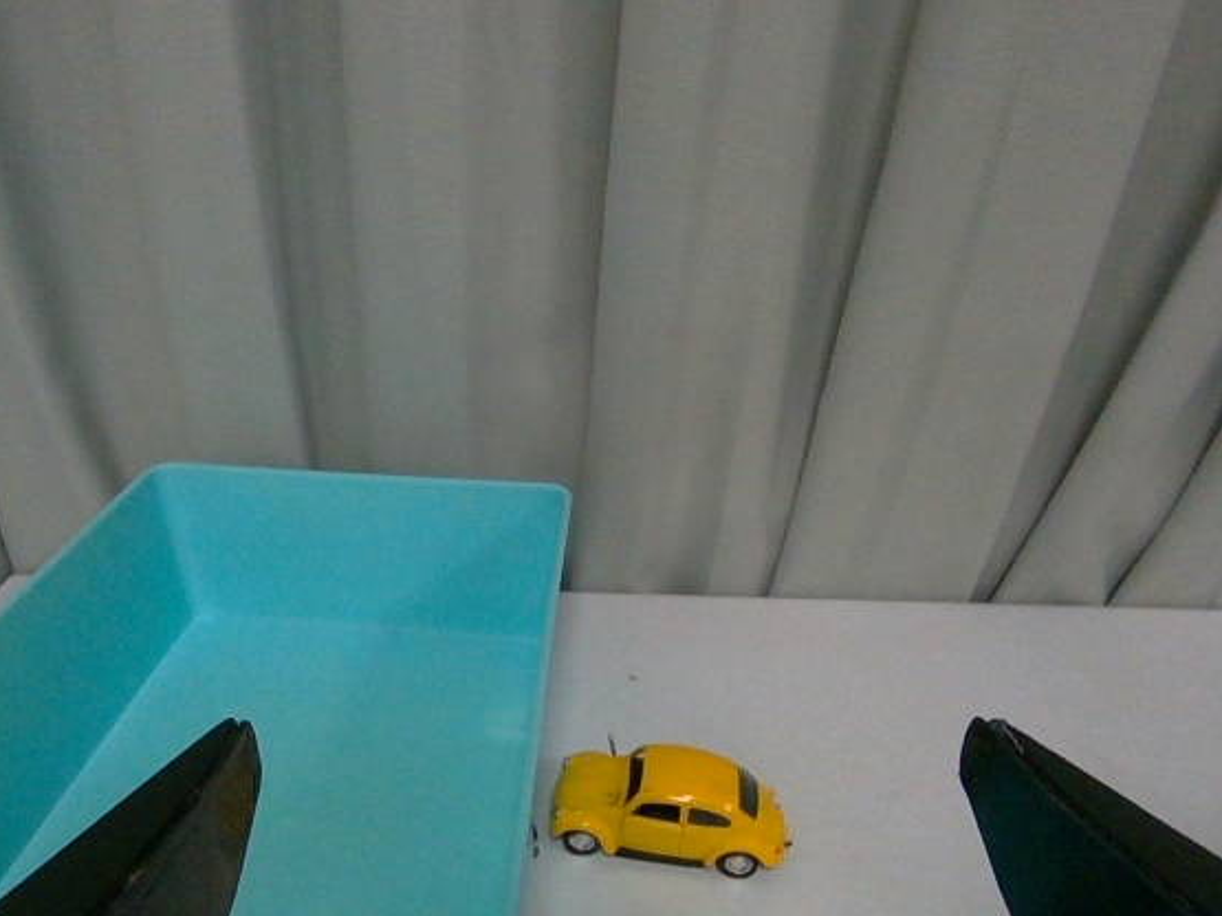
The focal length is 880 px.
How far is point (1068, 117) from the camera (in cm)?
39.1
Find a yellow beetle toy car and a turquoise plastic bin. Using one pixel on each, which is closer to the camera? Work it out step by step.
Yellow beetle toy car: pixel (683, 804), depth ≈ 37.6 cm
Turquoise plastic bin: pixel (355, 615), depth ≈ 53.5 cm
Depths: 37.6 < 53.5
Answer: yellow beetle toy car
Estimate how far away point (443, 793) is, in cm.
42.7
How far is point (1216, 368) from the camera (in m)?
0.463
